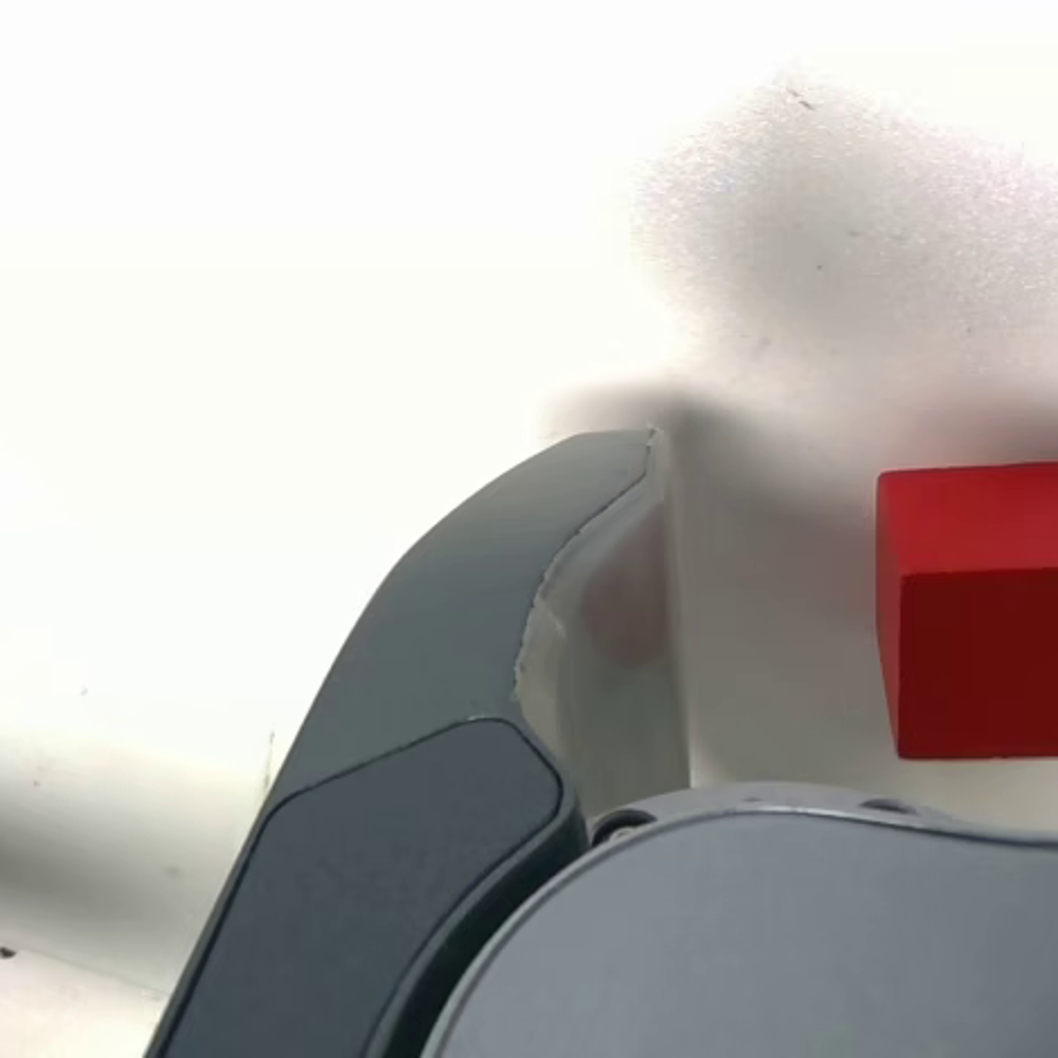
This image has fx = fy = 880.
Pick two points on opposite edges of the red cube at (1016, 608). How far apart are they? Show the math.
True size ≈ 5.3 cm
Opposite edges: (1014, 467), (1020, 755)
Size in pixels = √((1020 − 1014)² + (755 − 467)²) = 288 px
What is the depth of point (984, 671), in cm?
14.6
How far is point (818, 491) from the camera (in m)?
0.178
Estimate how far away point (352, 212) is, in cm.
16.4
